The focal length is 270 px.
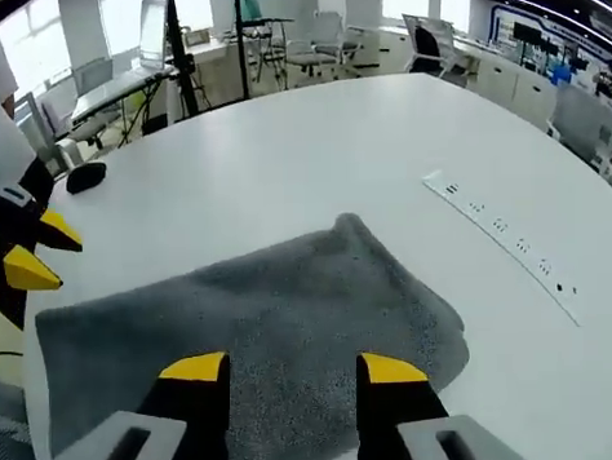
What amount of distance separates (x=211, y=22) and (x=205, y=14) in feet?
0.549

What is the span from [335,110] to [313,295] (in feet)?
1.393

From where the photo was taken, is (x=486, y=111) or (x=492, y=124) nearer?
(x=492, y=124)

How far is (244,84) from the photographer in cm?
165.2

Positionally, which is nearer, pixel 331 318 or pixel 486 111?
pixel 331 318

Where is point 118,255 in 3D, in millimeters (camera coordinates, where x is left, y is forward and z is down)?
(224, 270, 29)

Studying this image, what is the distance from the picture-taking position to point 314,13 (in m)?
2.529

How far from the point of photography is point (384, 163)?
377mm

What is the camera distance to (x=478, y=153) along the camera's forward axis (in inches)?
16.16

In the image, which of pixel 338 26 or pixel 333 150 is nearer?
pixel 333 150

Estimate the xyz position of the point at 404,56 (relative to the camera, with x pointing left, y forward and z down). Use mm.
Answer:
(-1277, 2753, -2171)

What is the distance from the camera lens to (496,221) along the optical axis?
0.953 feet

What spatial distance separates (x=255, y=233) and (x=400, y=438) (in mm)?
254

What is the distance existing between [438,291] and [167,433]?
0.241 meters

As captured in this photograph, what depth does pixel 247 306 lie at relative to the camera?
0.220 meters

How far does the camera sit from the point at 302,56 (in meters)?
2.484

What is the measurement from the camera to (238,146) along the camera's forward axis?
42.7 centimetres

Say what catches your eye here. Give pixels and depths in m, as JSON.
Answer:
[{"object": "towel", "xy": [273, 309], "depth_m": 0.218}]
